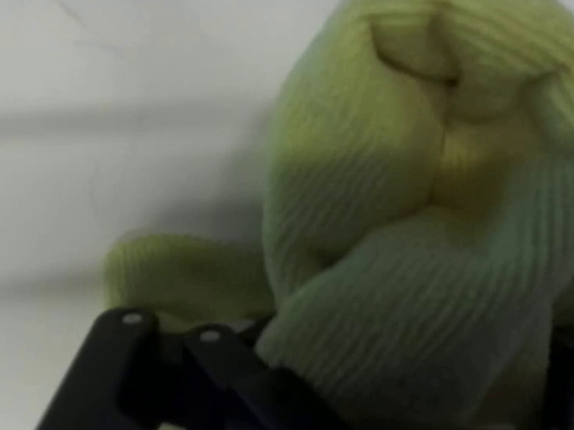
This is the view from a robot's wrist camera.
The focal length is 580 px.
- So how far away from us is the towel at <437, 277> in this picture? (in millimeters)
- 108 millimeters
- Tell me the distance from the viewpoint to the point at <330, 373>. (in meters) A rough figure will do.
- 0.11 meters
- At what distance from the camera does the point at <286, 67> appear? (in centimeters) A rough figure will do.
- 15 centimeters
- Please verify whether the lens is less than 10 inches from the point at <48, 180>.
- yes
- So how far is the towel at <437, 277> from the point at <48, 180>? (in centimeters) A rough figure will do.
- 10 centimeters
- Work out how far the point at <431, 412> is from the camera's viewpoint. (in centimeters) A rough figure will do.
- 11 centimeters
